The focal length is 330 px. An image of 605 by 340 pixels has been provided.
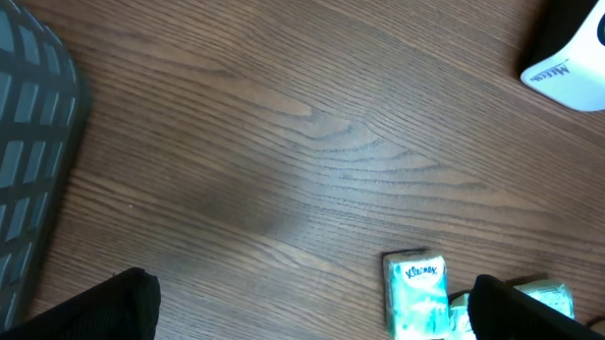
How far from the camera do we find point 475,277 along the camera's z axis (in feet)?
1.055

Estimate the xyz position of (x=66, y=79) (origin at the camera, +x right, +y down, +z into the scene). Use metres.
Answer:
(-0.152, -0.058, 0.217)

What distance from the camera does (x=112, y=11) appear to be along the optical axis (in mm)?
274

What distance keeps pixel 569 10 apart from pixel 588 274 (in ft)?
0.869

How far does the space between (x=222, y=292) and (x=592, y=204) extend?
0.383 metres

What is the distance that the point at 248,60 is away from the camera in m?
0.288

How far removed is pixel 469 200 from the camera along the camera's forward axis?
317mm

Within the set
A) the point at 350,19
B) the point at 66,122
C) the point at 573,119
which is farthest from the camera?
the point at 573,119

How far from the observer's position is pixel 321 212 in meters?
0.301

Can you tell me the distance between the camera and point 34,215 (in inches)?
8.75

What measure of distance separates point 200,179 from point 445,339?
10.80 inches

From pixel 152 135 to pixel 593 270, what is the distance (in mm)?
458

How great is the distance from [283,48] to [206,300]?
0.233 meters

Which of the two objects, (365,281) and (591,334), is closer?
(591,334)

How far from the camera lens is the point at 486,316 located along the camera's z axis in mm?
86

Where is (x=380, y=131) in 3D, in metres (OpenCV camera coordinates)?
(0.072, -0.035, 0.304)

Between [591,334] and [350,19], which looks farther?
[350,19]

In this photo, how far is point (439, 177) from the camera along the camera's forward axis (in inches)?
12.32

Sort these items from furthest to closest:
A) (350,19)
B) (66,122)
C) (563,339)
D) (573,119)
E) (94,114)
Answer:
(573,119) → (350,19) → (94,114) → (66,122) → (563,339)

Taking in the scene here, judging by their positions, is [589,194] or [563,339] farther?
[589,194]

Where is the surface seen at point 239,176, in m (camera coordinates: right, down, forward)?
(-0.055, 0.006, 0.291)

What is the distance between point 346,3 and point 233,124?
14.9 cm

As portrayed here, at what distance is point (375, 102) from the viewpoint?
303 millimetres
